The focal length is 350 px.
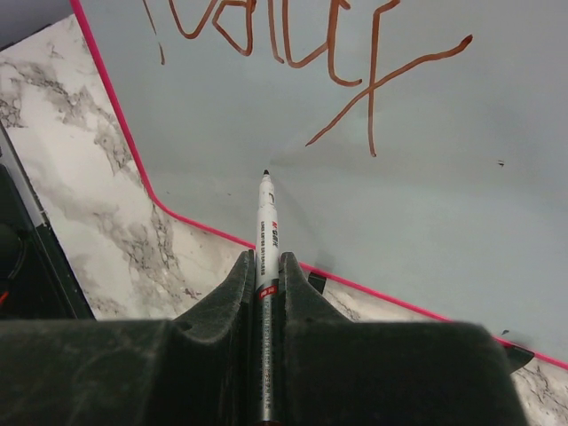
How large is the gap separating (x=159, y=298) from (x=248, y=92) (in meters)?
0.191

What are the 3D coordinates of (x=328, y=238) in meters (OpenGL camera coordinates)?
(0.027, -0.015, -0.225)

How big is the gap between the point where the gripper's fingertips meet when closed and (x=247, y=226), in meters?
0.108

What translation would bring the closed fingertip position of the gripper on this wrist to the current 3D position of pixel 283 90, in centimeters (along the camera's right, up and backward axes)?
(0.4, 7.6, -0.8)

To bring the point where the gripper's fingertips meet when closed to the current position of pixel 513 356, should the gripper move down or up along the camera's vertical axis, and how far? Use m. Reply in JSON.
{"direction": "down", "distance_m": 0.073}

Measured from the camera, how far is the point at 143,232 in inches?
11.88

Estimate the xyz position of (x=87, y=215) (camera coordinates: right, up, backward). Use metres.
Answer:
(-0.180, 0.000, -0.311)

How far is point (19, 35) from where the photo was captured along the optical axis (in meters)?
0.424

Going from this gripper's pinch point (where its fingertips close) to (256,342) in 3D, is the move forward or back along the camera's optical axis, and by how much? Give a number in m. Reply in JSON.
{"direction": "back", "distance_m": 0.046}

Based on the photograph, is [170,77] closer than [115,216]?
Yes

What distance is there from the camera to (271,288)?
11.7cm

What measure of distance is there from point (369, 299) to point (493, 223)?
0.127 meters

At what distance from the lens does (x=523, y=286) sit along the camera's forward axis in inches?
7.35

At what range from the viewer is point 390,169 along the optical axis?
0.542 ft

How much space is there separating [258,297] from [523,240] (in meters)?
0.133

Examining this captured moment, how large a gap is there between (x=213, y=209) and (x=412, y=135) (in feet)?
0.504

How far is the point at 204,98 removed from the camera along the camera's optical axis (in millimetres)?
179

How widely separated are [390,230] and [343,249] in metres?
0.041

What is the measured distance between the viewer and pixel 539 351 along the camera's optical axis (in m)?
0.227

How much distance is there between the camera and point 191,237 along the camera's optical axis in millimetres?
297

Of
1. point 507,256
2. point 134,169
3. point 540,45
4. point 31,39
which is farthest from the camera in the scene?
point 31,39

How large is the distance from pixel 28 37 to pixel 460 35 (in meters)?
0.472

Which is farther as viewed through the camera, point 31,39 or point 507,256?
point 31,39

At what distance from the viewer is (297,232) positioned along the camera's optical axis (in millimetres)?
234

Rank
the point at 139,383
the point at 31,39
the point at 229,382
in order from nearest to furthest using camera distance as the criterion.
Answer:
the point at 139,383 < the point at 229,382 < the point at 31,39

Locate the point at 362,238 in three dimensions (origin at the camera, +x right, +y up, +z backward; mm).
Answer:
(46, -14, -211)

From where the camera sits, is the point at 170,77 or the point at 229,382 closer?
the point at 229,382
